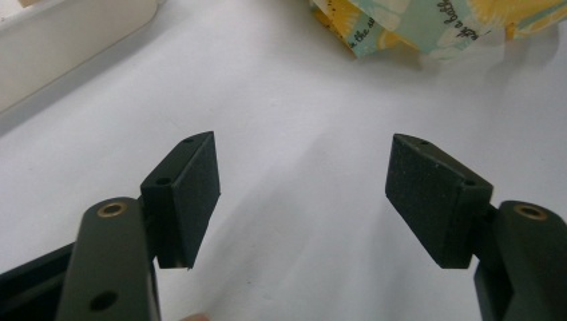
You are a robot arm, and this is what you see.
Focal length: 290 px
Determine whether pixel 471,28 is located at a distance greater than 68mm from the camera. Yes
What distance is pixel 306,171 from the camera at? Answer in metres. 0.146m
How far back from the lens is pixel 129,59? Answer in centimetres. 17.3cm
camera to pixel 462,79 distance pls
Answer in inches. 7.1in
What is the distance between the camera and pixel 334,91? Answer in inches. 6.7in
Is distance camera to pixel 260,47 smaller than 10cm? No
